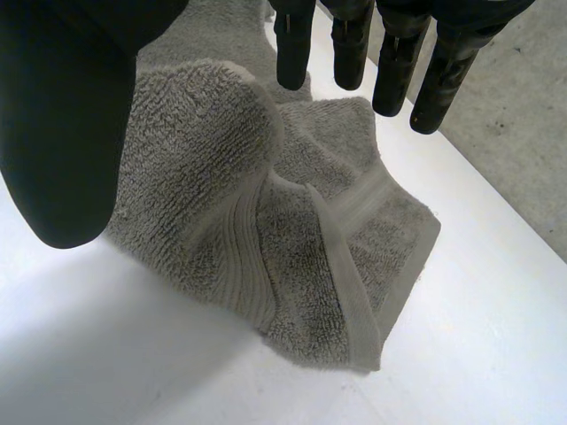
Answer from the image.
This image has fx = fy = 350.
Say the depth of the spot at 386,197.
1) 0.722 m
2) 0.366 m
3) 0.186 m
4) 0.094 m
2

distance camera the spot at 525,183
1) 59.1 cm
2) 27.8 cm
1

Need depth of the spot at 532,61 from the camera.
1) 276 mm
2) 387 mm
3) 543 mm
3

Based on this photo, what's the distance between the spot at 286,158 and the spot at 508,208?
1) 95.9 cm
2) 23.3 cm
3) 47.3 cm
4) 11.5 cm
3

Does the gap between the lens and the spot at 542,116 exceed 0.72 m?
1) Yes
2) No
2

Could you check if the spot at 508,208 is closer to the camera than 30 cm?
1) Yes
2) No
2

